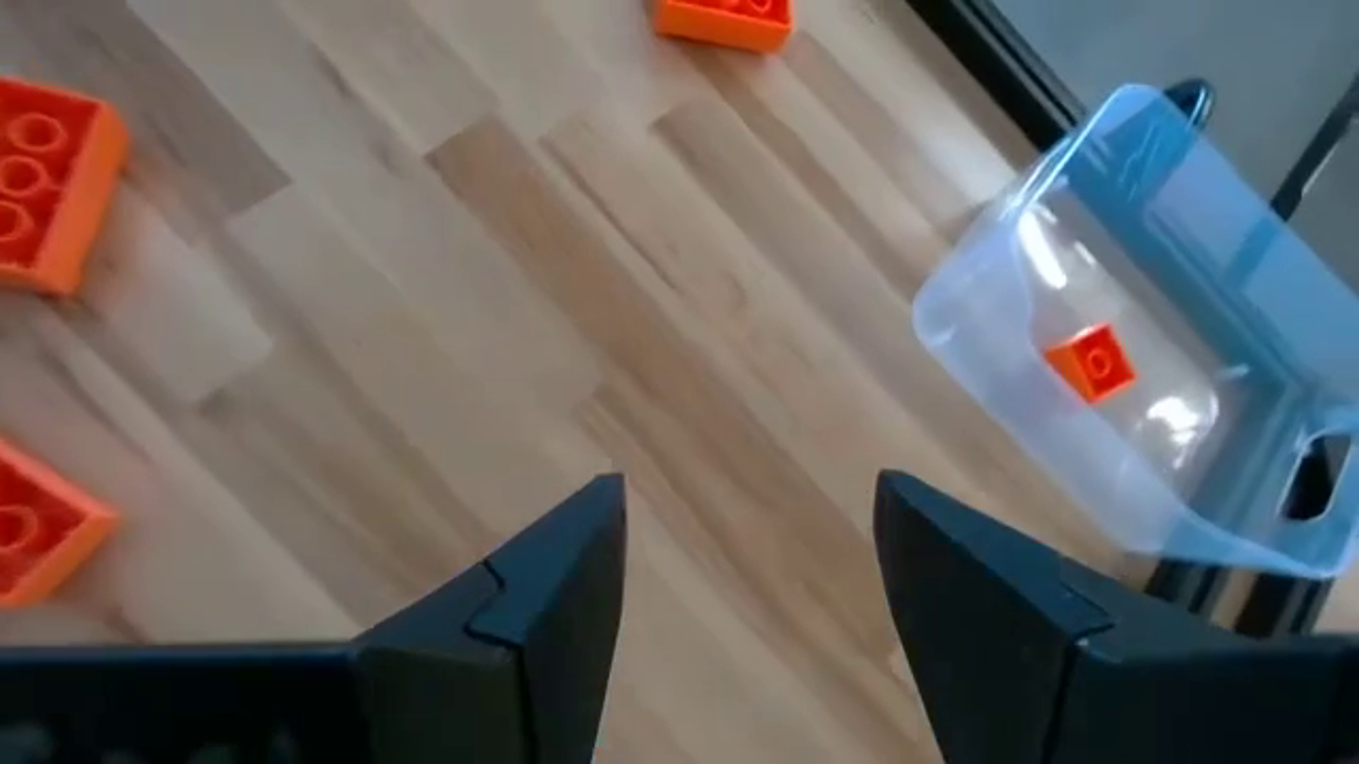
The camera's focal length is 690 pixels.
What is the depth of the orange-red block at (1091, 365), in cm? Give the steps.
Real size ≈ 3.6 cm
Edges: (1075, 333), (1107, 397)
Size in pixels = sqrt((1107 - 1075)^2 + (397 - 333)^2) = 72 px
Depth = focal length * real size / size in pixels = 690 * 3.6 / 72 = 34.5 cm
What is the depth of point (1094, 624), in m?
0.060
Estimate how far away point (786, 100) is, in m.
0.344
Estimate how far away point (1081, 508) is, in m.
0.344
